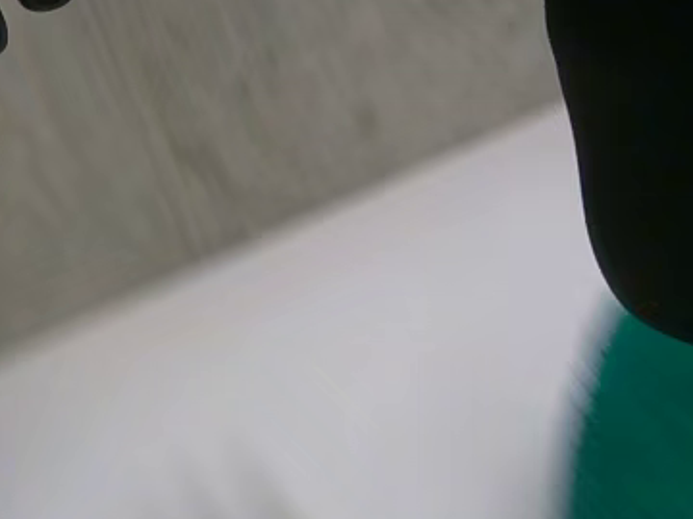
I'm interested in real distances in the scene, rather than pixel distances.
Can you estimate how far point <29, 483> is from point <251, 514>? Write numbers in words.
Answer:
seventeen centimetres
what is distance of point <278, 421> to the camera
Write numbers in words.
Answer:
forty-three centimetres
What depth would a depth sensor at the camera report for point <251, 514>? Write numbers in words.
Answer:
thirty-six centimetres
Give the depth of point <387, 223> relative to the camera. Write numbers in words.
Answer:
sixty-eight centimetres
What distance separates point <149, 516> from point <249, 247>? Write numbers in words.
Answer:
forty centimetres
